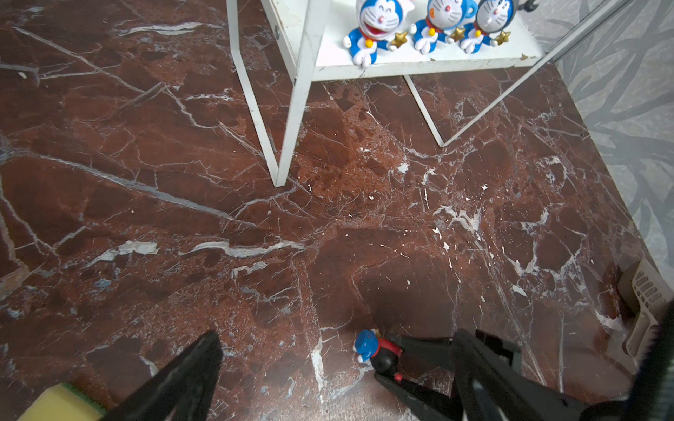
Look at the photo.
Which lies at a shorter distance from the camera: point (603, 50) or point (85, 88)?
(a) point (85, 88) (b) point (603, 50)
a
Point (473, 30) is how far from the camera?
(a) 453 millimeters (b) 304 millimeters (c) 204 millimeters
c
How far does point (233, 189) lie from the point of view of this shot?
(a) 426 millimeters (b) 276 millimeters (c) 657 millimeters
b
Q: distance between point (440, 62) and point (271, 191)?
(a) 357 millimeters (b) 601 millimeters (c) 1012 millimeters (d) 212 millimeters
d
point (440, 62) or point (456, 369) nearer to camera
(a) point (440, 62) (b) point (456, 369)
b
